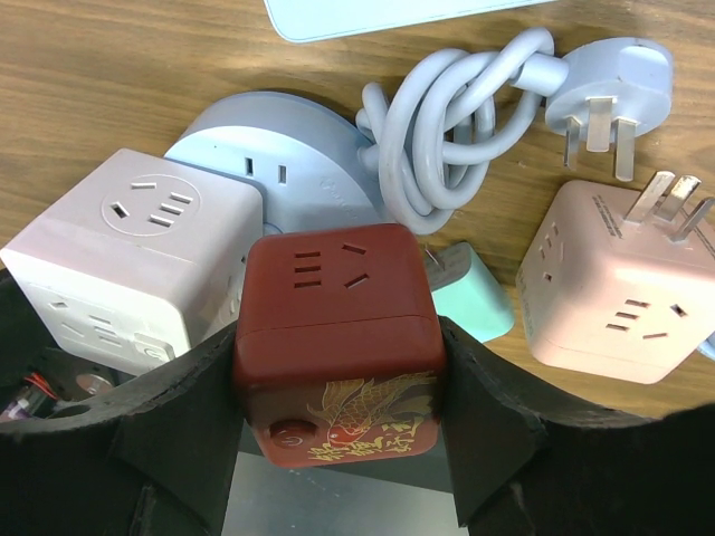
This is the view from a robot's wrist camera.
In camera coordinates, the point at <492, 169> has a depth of 0.19 meters.
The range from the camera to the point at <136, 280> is 0.13 meters.
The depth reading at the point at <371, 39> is 0.16 meters.
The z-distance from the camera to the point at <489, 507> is 0.09 meters.
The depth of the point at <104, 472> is 0.06 meters.
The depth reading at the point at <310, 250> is 0.13 meters.
